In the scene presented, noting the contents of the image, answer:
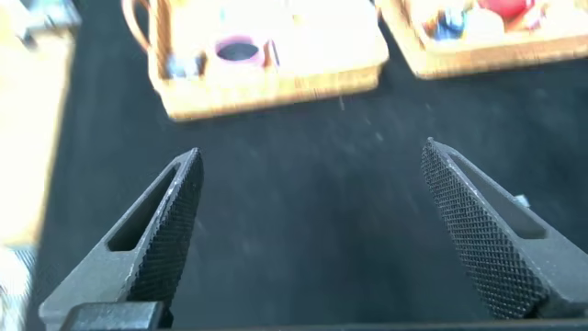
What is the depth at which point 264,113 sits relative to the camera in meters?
0.525

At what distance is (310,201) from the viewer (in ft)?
1.444

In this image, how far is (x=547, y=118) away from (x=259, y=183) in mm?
537

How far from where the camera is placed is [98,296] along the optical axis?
0.064 meters

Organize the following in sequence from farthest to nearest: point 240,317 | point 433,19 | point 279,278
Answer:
point 433,19, point 279,278, point 240,317

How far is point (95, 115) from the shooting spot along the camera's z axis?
51.3cm

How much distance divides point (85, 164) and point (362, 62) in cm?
47.9

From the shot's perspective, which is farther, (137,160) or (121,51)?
(121,51)

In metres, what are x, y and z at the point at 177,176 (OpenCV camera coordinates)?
(-0.037, 0.004, 0.100)

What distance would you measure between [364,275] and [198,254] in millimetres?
220

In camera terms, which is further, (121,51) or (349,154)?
(121,51)

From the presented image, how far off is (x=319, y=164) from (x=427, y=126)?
0.694 ft

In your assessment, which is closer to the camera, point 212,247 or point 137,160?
point 212,247

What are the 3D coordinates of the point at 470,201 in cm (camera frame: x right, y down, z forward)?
(5.6, 1.1, 9.0)

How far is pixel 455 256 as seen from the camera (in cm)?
40.3

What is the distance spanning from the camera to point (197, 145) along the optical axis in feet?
1.602

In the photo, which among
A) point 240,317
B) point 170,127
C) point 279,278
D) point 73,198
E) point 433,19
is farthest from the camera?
point 433,19

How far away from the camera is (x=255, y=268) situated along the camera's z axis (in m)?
0.388

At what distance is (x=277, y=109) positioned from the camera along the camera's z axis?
0.531 metres

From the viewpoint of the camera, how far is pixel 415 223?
16.77 inches

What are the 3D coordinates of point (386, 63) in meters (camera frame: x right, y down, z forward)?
(0.197, -0.202, 0.595)

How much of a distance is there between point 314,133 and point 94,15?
1.837 feet

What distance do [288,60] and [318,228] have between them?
0.319m
